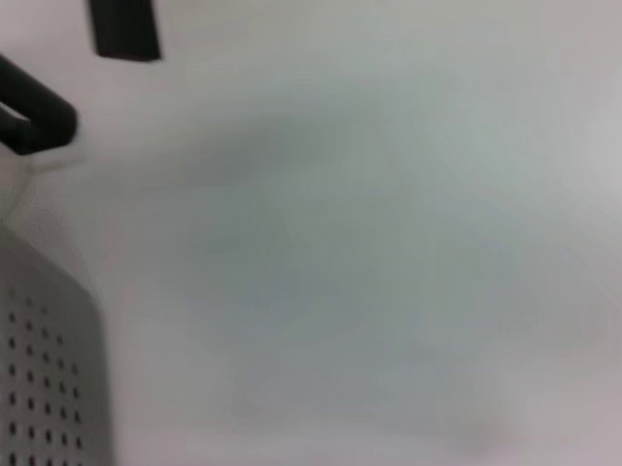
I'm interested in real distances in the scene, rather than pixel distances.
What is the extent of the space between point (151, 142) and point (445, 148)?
6.31 inches

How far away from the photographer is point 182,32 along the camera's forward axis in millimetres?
364

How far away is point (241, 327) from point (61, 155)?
0.510ft

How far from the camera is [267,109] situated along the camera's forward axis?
32.5 cm

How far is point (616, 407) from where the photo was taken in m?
0.230

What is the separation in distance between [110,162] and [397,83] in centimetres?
16.3

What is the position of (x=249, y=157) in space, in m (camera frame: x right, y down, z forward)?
(-0.029, -0.042, 0.314)

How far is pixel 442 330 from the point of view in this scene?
0.255 m

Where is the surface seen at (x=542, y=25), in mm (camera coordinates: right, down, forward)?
(124, -110, 312)

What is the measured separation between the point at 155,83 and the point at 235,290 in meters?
0.145

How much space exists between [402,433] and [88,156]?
22.5 cm

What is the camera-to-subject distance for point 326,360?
25.9 cm

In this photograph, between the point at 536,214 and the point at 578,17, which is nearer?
the point at 536,214

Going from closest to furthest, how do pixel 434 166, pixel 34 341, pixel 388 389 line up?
pixel 34 341
pixel 388 389
pixel 434 166

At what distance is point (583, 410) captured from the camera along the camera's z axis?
0.760ft

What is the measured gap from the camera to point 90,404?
24.3 centimetres

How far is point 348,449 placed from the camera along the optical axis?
0.796ft

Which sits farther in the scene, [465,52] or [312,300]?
[465,52]

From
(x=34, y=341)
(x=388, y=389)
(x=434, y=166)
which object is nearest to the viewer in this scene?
(x=34, y=341)

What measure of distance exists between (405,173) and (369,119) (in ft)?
0.125

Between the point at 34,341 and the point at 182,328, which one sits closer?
the point at 34,341

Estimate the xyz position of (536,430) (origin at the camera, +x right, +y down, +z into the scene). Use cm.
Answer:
(9.0, 7.5, 23.2)

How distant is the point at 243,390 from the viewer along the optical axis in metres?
0.261
